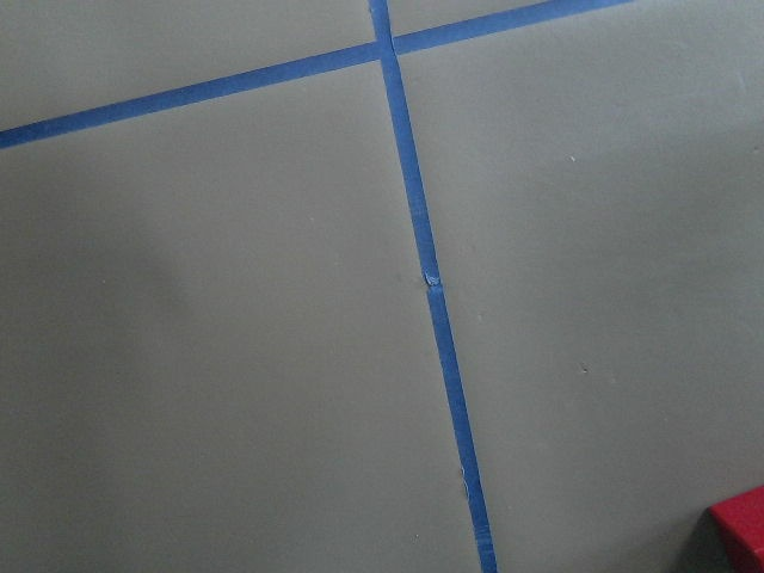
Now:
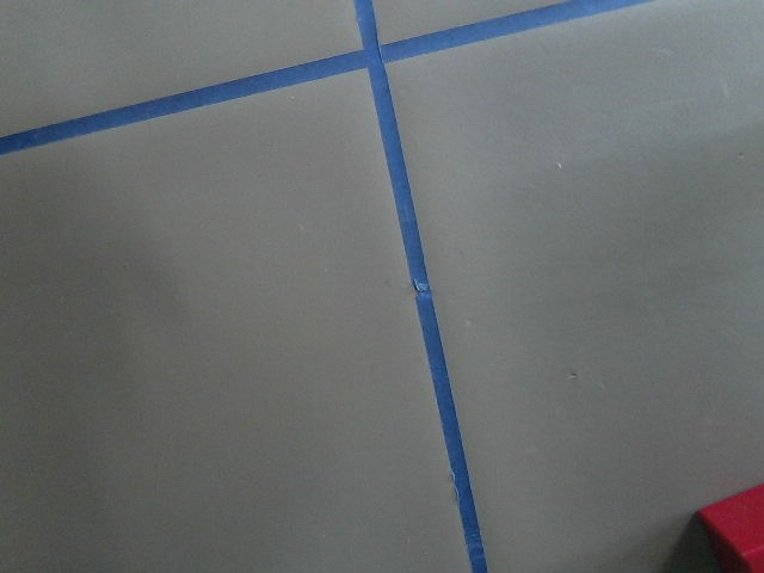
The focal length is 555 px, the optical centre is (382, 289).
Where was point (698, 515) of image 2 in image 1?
[710, 511]
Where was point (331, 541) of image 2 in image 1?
[340, 535]
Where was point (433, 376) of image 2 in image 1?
[444, 371]
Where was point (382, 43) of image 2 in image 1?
[395, 35]
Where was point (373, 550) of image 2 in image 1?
[382, 545]
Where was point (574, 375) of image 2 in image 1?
[586, 370]
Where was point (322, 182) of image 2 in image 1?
[334, 174]
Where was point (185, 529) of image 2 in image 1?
[194, 522]
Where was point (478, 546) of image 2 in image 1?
[487, 541]
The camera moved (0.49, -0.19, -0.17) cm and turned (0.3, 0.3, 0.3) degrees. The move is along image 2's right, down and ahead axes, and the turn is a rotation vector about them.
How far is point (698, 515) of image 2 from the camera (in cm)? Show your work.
In image 1: (710, 511)
Lens distortion: small
With the camera's turn undone = (710, 511) rotated by (-0.3, -0.3, -0.3) degrees = (708, 512)
Disparity in x = 708 - 698 = 10 px
Pixels from centre = 708 - 382 = 326 px
Depth = (focal length * move right - pixels from centre * move ahead) / disparity = (555 * 0.49 - 326 * (-0.17)) / 10 = (271.95 - (-55.42)) / 10 = 327.37 / 10 = 32.7 cm
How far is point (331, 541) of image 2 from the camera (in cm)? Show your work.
In image 1: (340, 535)
Lens distortion: small
With the camera's turn undone = (340, 535) rotated by (-0.3, -0.3, -0.3) degrees = (338, 539)
Disparity in x = 338 - 331 = 7 px, too small to triangulate
Depth ≈ 34.9 cm
